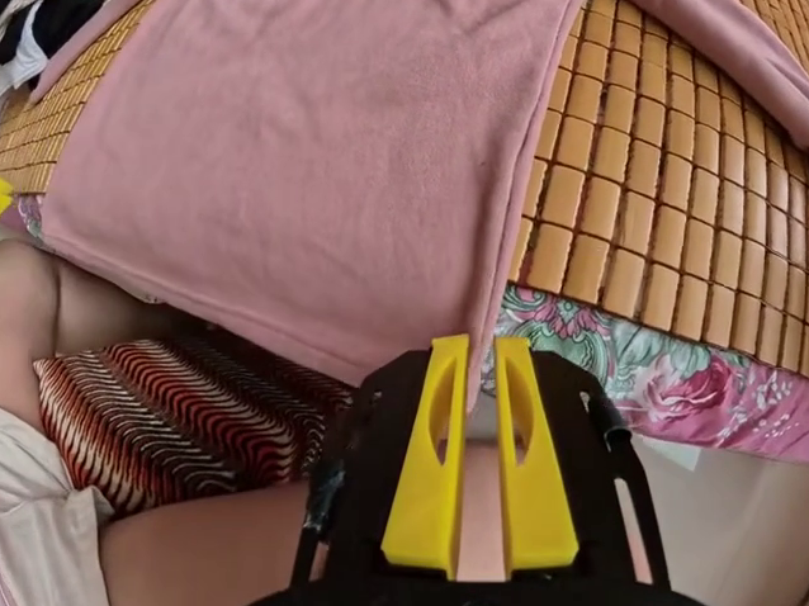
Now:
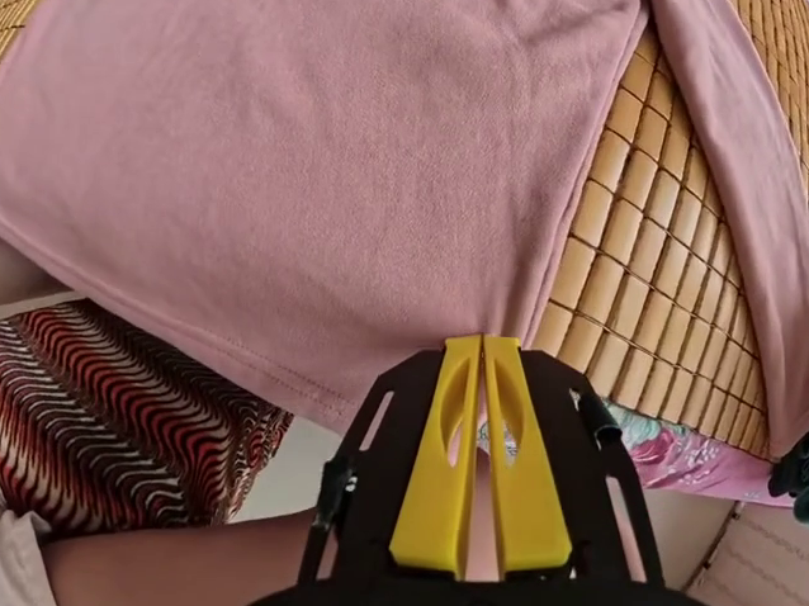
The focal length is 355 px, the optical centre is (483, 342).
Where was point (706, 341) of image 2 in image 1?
[741, 255]
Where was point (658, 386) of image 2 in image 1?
[693, 304]
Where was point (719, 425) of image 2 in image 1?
[784, 351]
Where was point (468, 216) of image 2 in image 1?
[438, 167]
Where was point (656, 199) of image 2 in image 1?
[642, 122]
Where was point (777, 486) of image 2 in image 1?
out of view
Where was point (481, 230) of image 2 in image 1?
[451, 175]
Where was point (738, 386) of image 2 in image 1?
[796, 305]
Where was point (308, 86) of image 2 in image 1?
[302, 107]
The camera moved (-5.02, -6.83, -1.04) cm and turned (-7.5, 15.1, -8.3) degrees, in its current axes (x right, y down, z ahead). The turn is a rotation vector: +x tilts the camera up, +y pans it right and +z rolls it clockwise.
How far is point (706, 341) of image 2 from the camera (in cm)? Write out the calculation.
Same point in image 1: (741, 255)
Lens distortion: too large to triangulate
Depth by eye ~ 26.1 cm
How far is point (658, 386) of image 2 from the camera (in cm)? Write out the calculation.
Same point in image 1: (693, 304)
Lens distortion: too large to triangulate
Depth by eye ~ 24.8 cm
